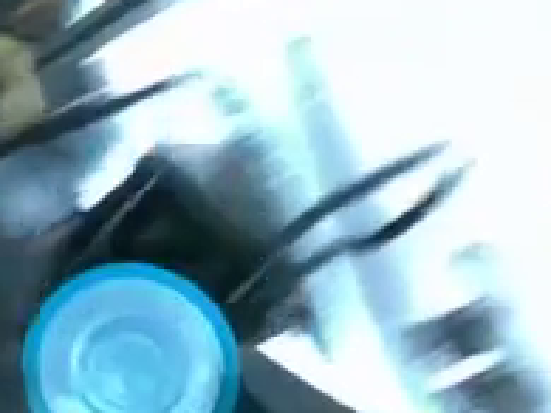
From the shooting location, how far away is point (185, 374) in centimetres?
9.4

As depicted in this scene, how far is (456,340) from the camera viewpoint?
3.67m

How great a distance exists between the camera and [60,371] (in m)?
0.09

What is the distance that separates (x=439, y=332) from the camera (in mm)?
3712

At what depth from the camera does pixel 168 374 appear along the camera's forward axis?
9.3cm

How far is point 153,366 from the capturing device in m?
0.09

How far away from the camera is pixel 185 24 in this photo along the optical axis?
12.430 feet

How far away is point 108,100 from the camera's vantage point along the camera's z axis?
98.3 centimetres
